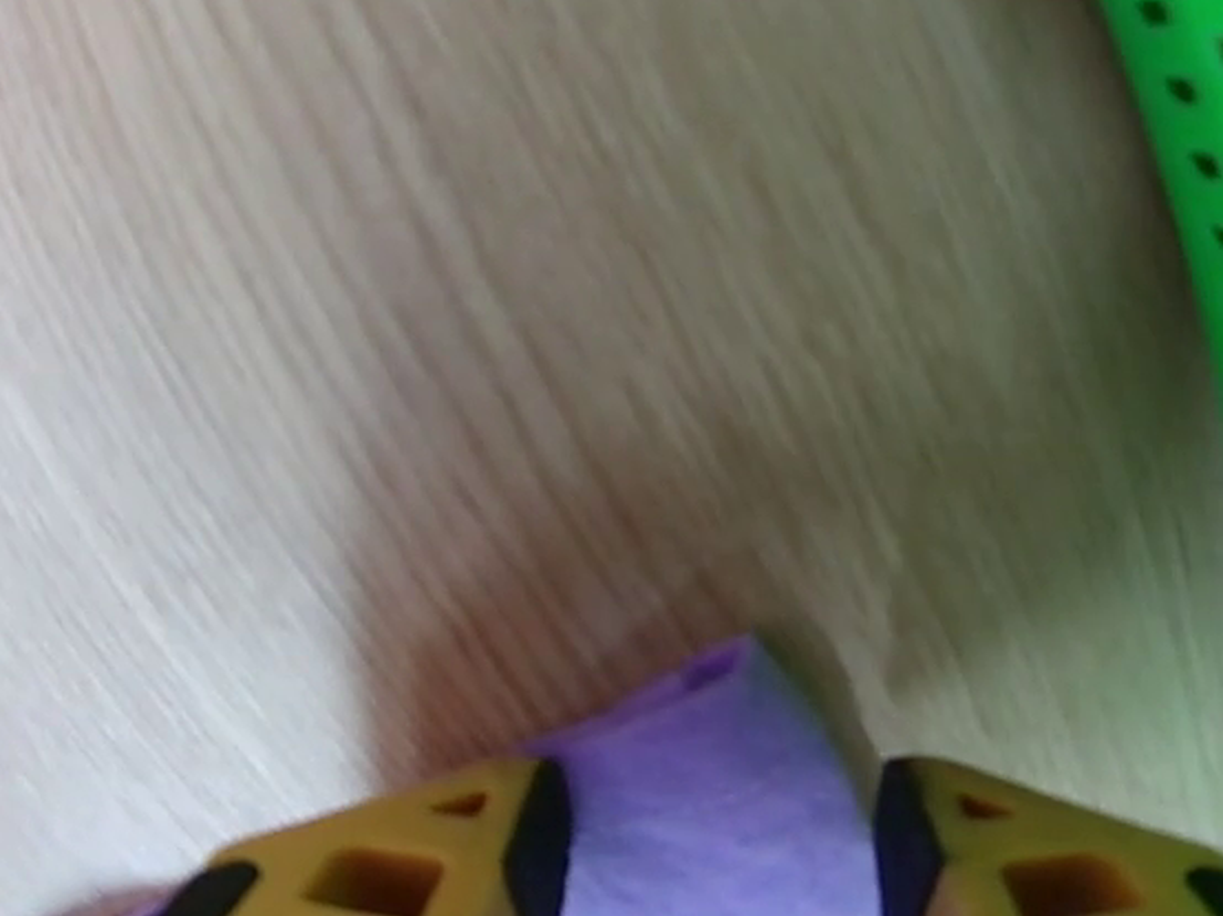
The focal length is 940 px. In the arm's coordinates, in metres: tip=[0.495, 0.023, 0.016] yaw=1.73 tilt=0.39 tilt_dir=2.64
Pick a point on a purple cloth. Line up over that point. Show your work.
Purple cloth: at (718, 857)
Where the gripper would land: (722, 770)
Error right in the picture ≈ 0.000 m
Error up in the picture ≈ -0.015 m
Picture right, in the arm's axes = (cos(yaw), sin(yaw)) = (cos(1.73), sin(1.73)) = (-0.159, 0.987)
Picture up, in the arm's axes = (-sin(yaw), cos(yaw)) = (-0.987, -0.159)
Move = error right · picture right + error up · picture up = 0.000 · (-0.159, 0.987) + (-0.015) · (-0.987, -0.159) = (0.015, 0.002) m
Target = tip + move = (0.495, 0.023) + (0.015, 0.002) = (0.510, 0.025) m
Distance to move = √(0.015² + 0.002²) = 0.015 m
Lined up to begin with (within 0.02 m)? 0.015 < 0.02, so yes
